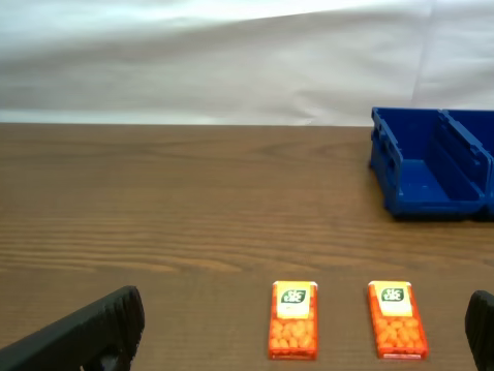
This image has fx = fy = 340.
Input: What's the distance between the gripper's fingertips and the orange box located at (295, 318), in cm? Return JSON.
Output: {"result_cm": 18.1}
